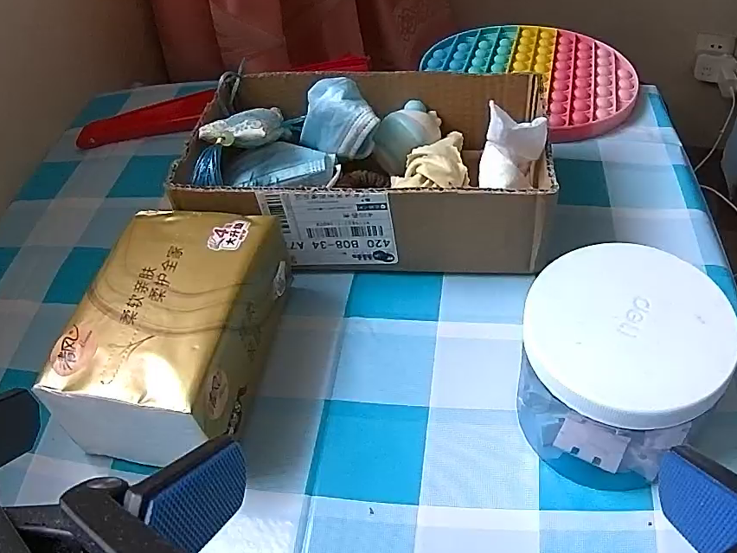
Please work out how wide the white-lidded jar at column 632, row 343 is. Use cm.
about 8.9 centimetres
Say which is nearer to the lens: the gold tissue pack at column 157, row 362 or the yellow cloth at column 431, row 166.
the gold tissue pack
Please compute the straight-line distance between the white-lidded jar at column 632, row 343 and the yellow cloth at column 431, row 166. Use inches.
about 7.0 inches
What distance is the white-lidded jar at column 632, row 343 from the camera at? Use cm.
about 26.4 centimetres
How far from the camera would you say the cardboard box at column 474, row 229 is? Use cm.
about 36.1 centimetres
